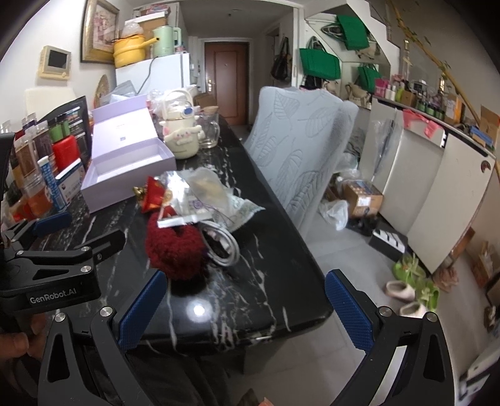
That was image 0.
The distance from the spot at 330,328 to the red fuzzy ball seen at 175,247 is 0.918m.
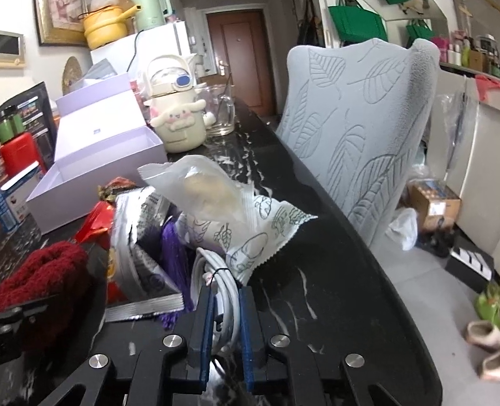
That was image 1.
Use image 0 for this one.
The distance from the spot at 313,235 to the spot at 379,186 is 0.753m.
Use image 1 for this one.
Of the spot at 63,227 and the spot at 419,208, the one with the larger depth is the spot at 419,208.
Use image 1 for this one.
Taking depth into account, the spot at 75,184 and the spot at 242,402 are 0.315m apart.
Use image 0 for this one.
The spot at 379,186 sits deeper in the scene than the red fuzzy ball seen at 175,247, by 1.143m.
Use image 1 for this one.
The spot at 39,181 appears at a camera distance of 0.366m.
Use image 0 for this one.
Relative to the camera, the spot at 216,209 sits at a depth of 0.246m.
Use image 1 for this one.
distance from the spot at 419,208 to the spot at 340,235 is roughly 1.340m
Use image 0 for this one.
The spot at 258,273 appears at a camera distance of 0.224m.
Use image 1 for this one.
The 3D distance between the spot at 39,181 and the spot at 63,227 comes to 0.215m.
